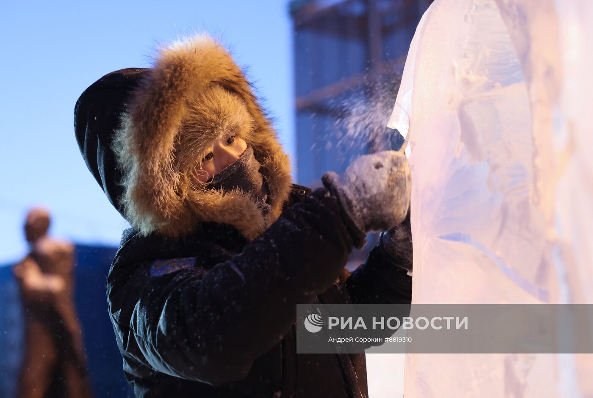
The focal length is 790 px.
The physical width of the fur-trimmed hood comes out to 34 cm.
Between the fur-trimmed hood and the parka sleeve at column 230, row 297, the one closer to the camera is the parka sleeve.
The camera sees the frosted face covering at a depth of 149 cm.
From where the picture was taken, the parka shoulder patch is about 132 cm away.
The distance from the fur-trimmed hood at column 179, row 139 to the parka sleeve at column 230, row 297 is 40 cm.
